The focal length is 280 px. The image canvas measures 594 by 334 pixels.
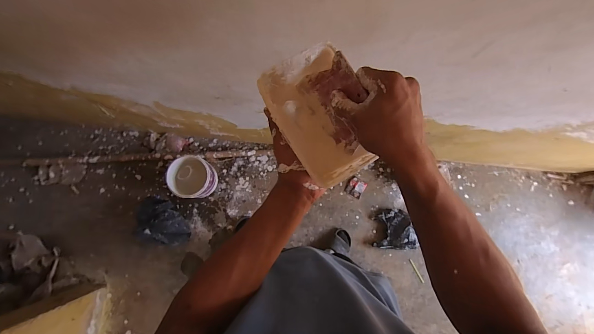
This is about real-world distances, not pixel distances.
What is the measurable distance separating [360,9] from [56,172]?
1483 mm

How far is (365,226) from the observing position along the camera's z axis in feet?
4.372

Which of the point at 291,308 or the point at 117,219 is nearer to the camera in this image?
the point at 291,308

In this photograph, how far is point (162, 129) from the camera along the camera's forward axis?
50.46 inches

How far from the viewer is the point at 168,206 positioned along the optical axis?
1.260 m

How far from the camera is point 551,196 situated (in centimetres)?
137.5

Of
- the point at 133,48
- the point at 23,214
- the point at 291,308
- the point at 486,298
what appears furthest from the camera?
the point at 23,214

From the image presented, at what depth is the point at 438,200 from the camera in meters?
0.283

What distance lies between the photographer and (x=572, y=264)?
1345 mm

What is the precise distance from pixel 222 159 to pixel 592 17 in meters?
1.248

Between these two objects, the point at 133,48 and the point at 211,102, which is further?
the point at 211,102

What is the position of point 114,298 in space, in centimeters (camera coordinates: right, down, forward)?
(-80.5, 58.0, 121.5)

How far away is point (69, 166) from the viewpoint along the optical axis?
126.5 cm

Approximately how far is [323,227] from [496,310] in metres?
1.083

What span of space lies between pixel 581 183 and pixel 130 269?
7.206 ft

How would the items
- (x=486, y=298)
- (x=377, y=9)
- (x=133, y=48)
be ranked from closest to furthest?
(x=486, y=298), (x=377, y=9), (x=133, y=48)

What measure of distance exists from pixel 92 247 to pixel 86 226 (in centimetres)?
10.2

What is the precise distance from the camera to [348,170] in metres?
0.363

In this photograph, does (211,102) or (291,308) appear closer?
(291,308)

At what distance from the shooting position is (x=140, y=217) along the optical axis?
121.4 cm

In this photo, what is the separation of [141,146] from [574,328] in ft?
7.370

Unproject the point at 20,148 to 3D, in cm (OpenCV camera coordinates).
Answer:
(-126.8, -8.5, 126.4)

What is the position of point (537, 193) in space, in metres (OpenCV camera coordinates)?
(1.210, 0.134, 1.382)
